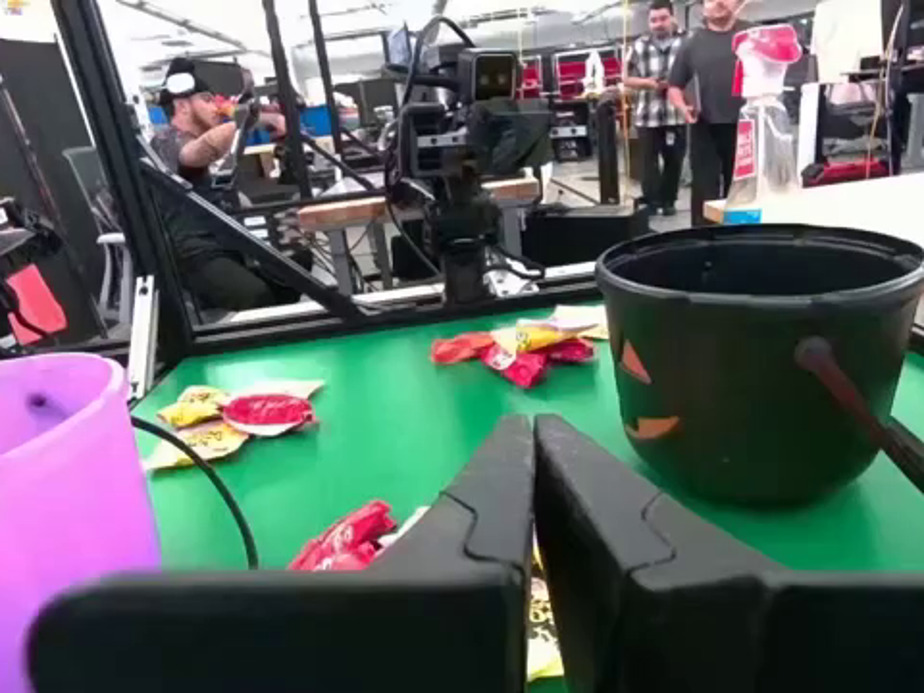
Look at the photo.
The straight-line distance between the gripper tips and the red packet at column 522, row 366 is 0.450 m.
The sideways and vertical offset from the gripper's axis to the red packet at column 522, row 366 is 0.036 m to the right and 0.159 m down.
